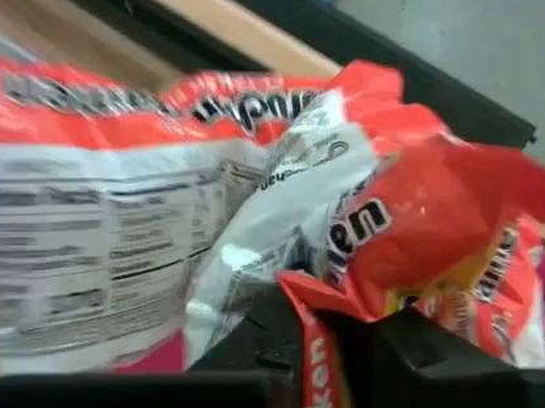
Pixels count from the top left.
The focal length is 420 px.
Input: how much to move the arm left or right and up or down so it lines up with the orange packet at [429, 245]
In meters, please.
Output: Right by 0.014 m; up by 0.024 m
